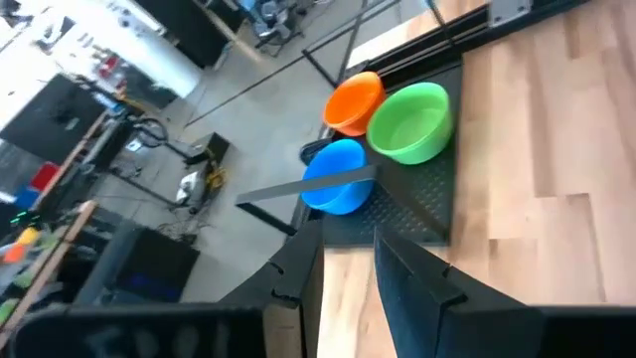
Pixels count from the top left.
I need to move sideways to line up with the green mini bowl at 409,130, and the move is 0.125 metres right.
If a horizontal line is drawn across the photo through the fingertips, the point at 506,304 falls below it.
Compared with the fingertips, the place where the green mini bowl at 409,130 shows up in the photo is higher.
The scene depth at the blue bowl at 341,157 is 0.532 metres.
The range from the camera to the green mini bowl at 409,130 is 0.492 metres.
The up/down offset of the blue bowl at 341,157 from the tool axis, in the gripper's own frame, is 0.089 metres down.
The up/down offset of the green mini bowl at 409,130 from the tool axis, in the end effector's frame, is 0.039 metres down.
